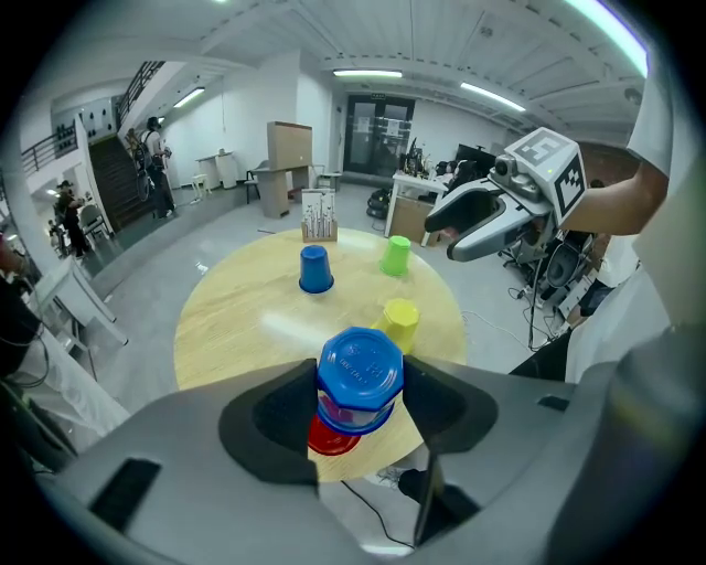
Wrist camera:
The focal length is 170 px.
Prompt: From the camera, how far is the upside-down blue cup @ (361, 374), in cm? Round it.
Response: Depth: 8 cm.

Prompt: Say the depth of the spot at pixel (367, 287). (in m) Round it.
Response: The spot at pixel (367, 287) sits about 0.35 m away.

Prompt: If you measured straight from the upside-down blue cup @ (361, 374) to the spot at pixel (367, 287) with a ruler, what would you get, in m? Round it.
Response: Roughly 0.28 m.

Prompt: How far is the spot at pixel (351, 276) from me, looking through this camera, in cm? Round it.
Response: The depth is 37 cm.

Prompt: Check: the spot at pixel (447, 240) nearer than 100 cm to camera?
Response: nope

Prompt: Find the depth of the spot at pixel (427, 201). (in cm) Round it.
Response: Roughly 186 cm from the viewpoint.

